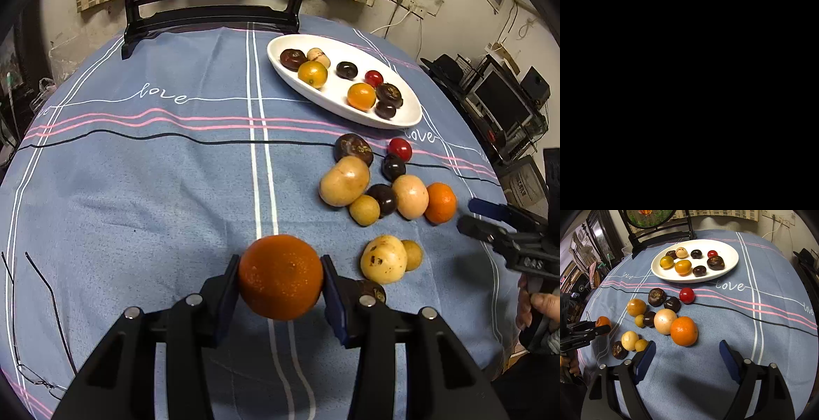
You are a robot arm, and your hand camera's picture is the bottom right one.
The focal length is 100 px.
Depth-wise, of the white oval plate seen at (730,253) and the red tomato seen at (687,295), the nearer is the red tomato.
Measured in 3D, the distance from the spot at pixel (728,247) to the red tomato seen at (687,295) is 9 inches.
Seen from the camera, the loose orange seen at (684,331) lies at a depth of 5 inches.
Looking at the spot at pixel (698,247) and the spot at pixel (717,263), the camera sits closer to the spot at pixel (717,263).
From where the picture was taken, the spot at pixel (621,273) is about 14 inches away.
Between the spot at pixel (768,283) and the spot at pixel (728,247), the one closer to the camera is the spot at pixel (768,283).
